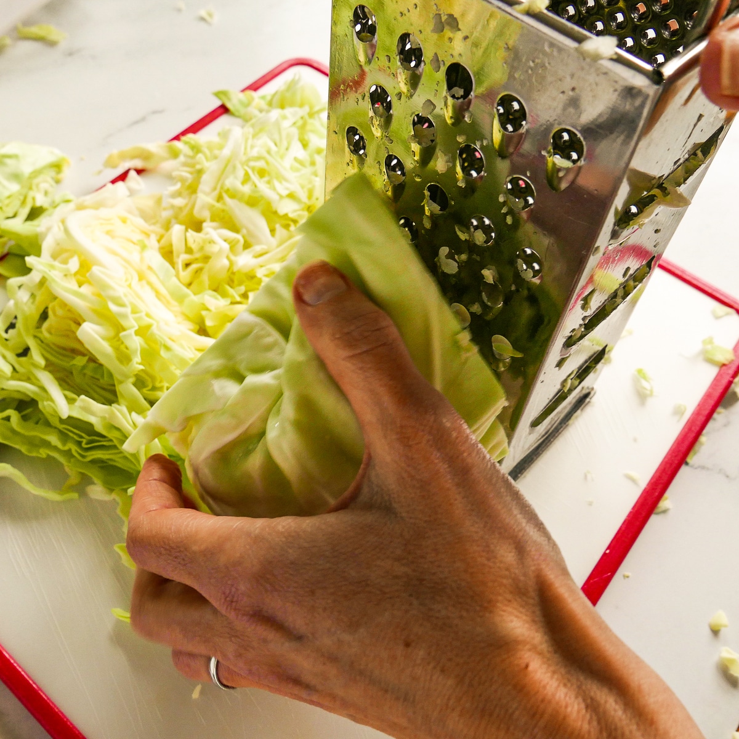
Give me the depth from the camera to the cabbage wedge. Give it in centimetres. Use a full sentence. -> From where the picture was taken, the cabbage wedge is about 41.3 cm away.
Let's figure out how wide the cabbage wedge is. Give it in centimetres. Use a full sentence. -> The physical width of the cabbage wedge comes out to 10.8 cm.
